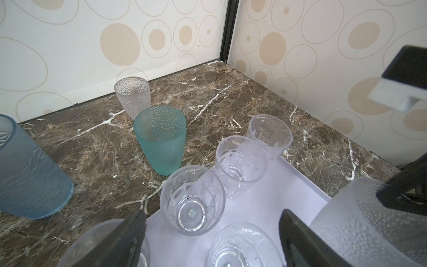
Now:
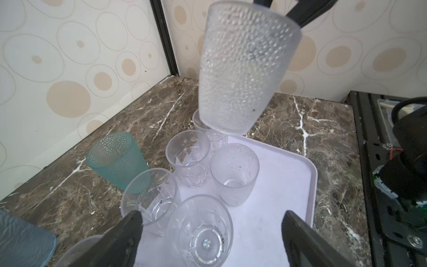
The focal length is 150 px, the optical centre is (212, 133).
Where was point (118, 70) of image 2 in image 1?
[175, 34]
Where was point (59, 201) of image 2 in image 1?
[84, 148]
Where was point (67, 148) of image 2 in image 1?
[101, 93]
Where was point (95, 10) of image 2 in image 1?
out of view
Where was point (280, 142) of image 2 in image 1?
[326, 187]
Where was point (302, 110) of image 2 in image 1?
[356, 160]
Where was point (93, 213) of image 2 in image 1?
[114, 176]
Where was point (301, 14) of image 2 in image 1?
moved
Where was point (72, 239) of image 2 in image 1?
[88, 195]
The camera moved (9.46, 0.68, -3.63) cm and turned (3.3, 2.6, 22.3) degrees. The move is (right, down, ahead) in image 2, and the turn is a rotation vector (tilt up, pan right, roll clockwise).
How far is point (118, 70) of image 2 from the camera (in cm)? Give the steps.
Same point in image 1: (175, 34)
Lens distortion: small, but non-square pixels can throw off triangulation
Depth: about 56.0 cm
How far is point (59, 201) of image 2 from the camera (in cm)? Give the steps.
Same point in image 1: (84, 148)
Lens distortion: small
Corrected for the turn = (84, 148) rotated by (-3.3, -2.6, -22.3) degrees = (88, 209)
Shift in x = 88 - 59 = 29 px
Pixels from centre = 88 - 212 = -124 px
Depth = (focal length * move right - pixels from centre * move ahead) / shift = (150 * 9.46 - (-124) * (-3.63)) / 29 = (1419 - 450.12) / 29 = 968.88 / 29 = 33.4 cm
